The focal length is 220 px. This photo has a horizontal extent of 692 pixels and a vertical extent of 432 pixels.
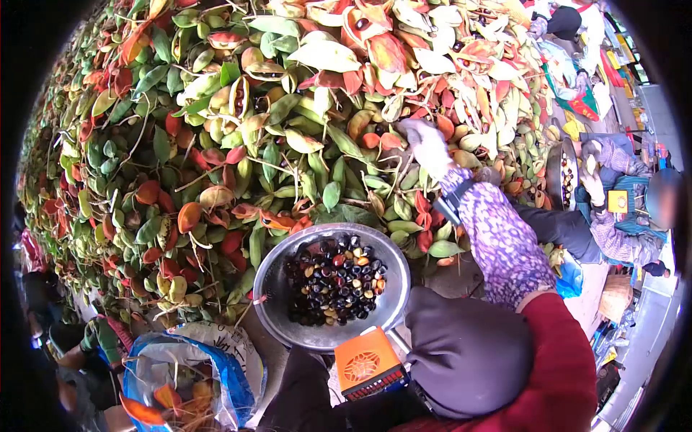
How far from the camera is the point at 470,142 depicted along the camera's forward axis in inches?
18.71

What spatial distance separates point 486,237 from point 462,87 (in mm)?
341

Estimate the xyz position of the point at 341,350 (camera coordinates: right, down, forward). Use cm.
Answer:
(-1.6, 19.3, 30.6)

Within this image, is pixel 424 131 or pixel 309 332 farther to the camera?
pixel 309 332

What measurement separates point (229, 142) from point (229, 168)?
0.06 meters

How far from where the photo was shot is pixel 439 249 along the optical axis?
0.52 metres

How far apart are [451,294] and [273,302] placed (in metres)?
0.55

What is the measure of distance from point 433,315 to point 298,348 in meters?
0.36

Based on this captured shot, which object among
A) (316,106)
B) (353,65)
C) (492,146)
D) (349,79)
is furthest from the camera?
(492,146)

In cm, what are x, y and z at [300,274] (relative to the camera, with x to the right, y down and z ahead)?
(-12.3, 11.5, 51.6)

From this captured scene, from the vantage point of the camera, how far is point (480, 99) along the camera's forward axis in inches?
15.31

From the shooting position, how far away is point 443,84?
0.39 meters

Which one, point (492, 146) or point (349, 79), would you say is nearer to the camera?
point (349, 79)

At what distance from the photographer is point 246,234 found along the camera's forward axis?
1.606 feet

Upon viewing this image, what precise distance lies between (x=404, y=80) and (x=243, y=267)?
1.837ft

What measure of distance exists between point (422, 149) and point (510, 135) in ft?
0.99

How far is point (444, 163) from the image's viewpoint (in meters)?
0.39

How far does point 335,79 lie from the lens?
30.5cm

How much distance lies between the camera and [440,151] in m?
0.39

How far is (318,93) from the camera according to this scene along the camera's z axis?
1.150 ft

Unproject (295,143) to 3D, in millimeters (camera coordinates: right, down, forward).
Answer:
(-111, -164, 405)

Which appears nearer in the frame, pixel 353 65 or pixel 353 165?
pixel 353 65

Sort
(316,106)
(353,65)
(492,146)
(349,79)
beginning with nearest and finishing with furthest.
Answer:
1. (353,65)
2. (349,79)
3. (316,106)
4. (492,146)
